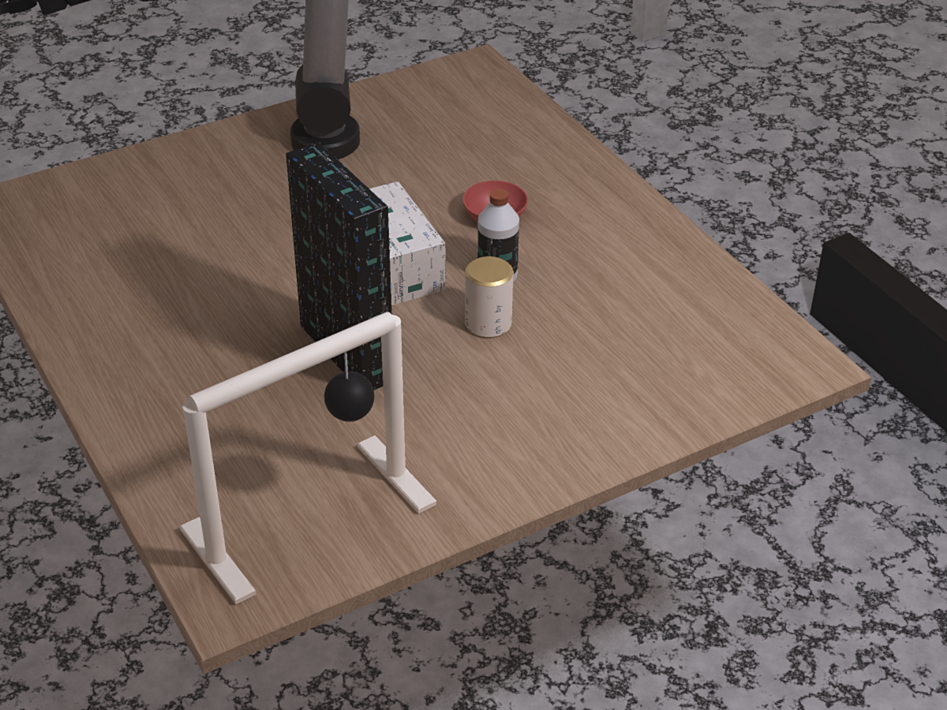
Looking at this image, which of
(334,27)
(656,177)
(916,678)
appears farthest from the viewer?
(656,177)

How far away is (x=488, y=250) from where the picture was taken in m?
2.51

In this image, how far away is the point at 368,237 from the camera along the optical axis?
217.0cm

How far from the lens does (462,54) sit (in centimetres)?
311.4

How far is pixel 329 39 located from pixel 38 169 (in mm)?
2019

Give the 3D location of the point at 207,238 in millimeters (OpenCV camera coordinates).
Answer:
(-450, -197, 2643)

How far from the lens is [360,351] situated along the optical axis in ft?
7.53

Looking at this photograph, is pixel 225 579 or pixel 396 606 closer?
pixel 225 579

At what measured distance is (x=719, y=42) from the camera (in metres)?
5.02

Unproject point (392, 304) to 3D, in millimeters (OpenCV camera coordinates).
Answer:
(-130, -81, 2509)

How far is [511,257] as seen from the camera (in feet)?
8.27

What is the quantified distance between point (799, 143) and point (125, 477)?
9.447ft

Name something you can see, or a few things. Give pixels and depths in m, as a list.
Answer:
- can (488, 297): 2.392 m
- ball (349, 397): 2.031 m

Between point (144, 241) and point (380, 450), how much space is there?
2.192 feet

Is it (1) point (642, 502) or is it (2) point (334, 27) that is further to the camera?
(1) point (642, 502)

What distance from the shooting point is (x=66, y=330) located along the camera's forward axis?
2.46 metres

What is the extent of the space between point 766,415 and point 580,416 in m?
0.28

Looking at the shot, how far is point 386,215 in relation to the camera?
2165 mm
